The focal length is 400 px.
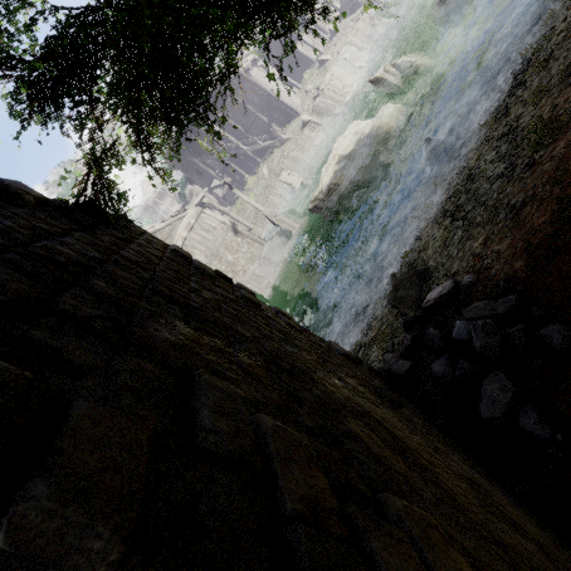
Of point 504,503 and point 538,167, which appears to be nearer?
point 504,503

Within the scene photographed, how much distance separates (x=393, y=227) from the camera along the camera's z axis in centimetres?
1540

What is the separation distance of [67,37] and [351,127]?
21.7 meters

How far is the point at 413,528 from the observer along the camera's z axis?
212 cm

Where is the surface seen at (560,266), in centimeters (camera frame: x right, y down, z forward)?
(393, -28, 628)

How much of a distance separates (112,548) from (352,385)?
4.25m

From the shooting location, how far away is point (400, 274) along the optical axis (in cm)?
1103

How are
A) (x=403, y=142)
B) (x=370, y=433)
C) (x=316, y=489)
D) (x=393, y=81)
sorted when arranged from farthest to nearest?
(x=393, y=81)
(x=403, y=142)
(x=370, y=433)
(x=316, y=489)

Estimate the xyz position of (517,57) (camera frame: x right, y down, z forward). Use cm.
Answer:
(690, -686, 1300)

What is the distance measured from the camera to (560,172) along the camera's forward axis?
748 centimetres

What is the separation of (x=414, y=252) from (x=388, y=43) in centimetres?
2544

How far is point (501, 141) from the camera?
35.0 feet

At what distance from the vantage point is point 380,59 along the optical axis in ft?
99.9

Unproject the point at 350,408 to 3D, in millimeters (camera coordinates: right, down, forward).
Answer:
(594, 1156, 3864)

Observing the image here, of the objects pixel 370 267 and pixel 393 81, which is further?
pixel 393 81

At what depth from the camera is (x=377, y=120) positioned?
21437 mm

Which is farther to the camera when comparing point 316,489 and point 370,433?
point 370,433

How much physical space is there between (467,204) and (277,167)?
29116 millimetres

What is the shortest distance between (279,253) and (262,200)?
1093 cm

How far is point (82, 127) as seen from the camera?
14.5 feet

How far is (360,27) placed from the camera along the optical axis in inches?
1446

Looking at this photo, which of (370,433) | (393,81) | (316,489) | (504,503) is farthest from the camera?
(393,81)

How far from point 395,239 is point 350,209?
7.34 m
